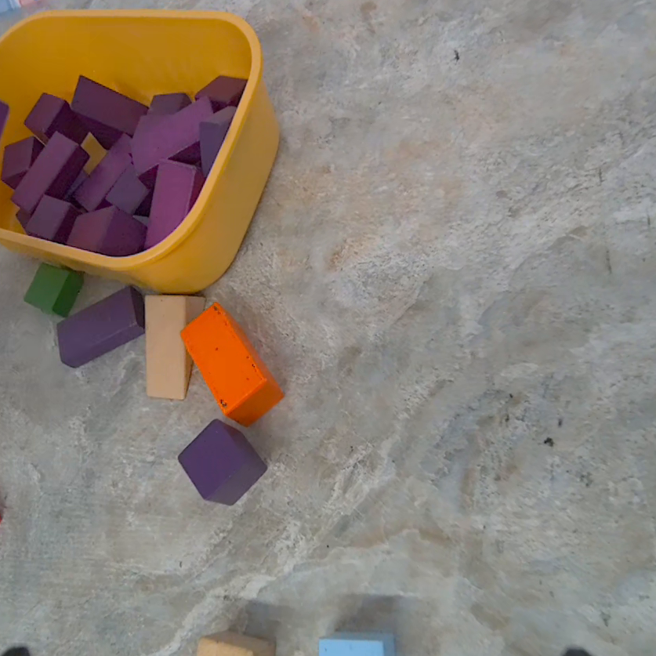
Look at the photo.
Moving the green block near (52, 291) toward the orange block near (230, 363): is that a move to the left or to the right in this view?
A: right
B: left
A
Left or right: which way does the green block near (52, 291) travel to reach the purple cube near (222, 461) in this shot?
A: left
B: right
B
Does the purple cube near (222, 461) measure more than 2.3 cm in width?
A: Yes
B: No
A
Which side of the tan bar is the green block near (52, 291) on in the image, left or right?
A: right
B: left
B
